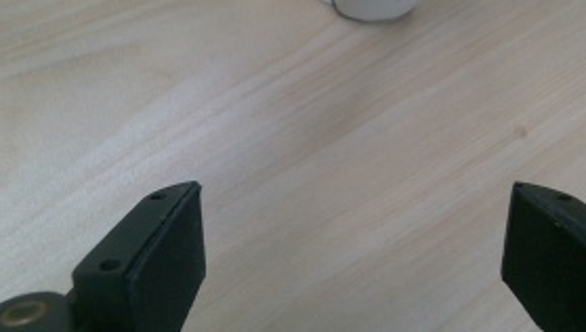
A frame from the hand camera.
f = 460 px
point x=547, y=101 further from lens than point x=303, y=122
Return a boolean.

True

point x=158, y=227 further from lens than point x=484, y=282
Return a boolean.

False

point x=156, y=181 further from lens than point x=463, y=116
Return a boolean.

False

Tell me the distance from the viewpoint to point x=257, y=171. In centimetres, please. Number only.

16.9

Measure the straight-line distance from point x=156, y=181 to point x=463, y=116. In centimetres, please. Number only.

12.7

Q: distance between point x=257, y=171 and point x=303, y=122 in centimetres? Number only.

2.7

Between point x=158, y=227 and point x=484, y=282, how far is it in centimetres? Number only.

14.5

